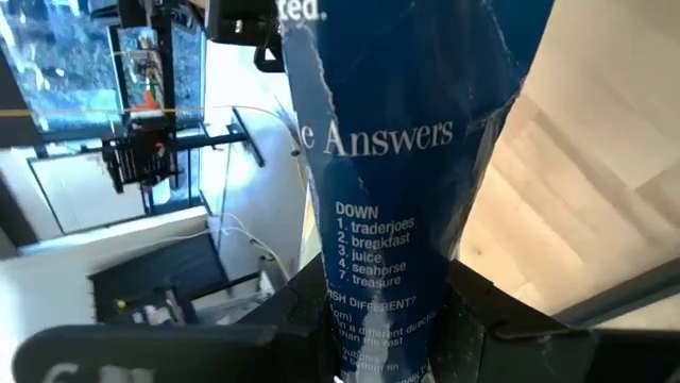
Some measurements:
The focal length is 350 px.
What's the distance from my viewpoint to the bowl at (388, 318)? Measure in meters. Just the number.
0.069
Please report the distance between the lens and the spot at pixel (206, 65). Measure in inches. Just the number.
143.6
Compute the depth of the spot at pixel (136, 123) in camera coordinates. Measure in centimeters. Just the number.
222.3
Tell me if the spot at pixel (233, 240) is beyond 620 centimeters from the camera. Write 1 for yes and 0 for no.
0
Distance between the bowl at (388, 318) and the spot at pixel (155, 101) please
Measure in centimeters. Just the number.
268.1
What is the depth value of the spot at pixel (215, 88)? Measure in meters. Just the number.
3.603
